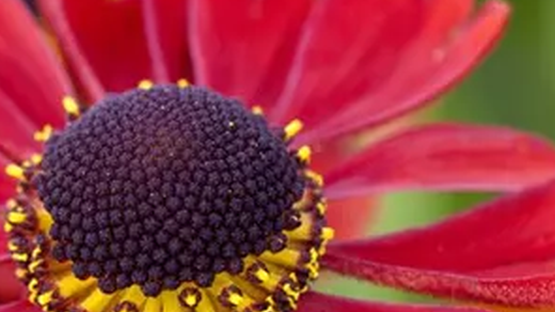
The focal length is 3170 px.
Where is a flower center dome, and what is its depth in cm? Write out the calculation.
Position in the image: (166, 224)
Edges: (8, 228), (320, 217)
Apparent size = √((320 − 8)² + (228 − 217)²) = 312 px
Physical size ≈ 2.0 cm
Distance from the camera = focal length × physical size ÷ apparent size = 3170 × 2.0 ÷ 312 = 20.3 cm
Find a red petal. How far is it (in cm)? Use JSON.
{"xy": [497, 249], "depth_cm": 20.5}
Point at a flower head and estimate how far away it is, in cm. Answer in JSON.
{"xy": [170, 267], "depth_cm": 20.1}
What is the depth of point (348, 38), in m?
0.215
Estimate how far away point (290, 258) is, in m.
0.206
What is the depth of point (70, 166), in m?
0.203
